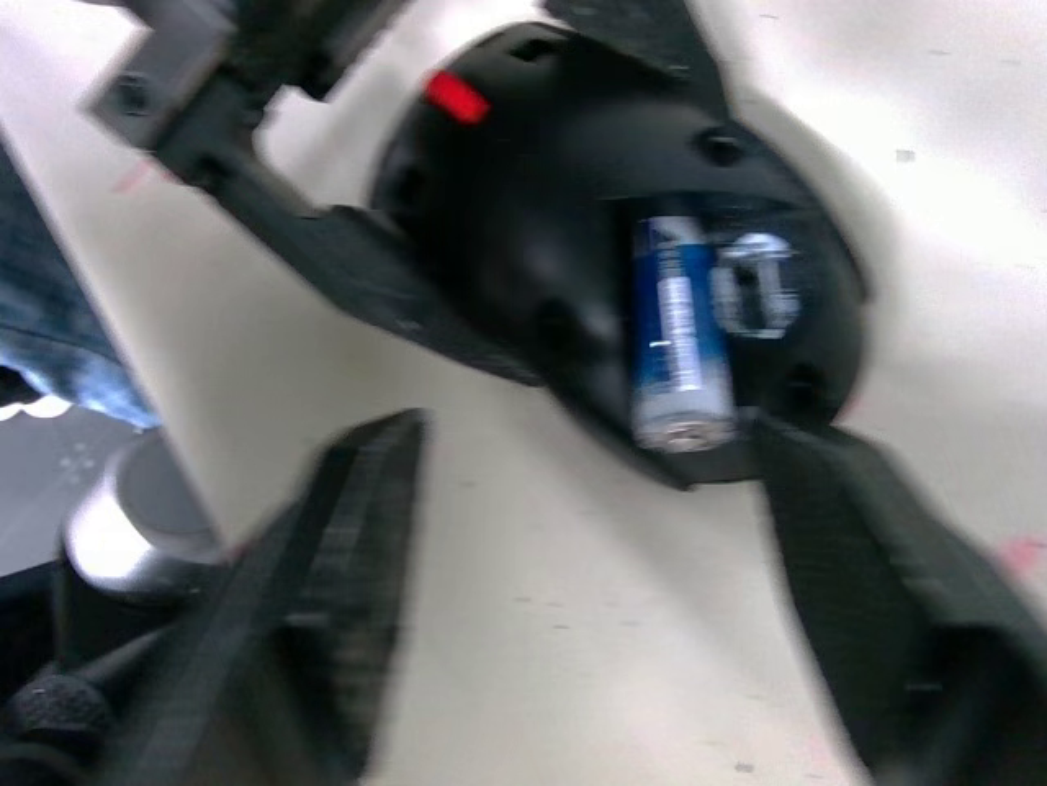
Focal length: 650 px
I'd like the real length of the battery, please. [centimetres] Round it.
4 cm.

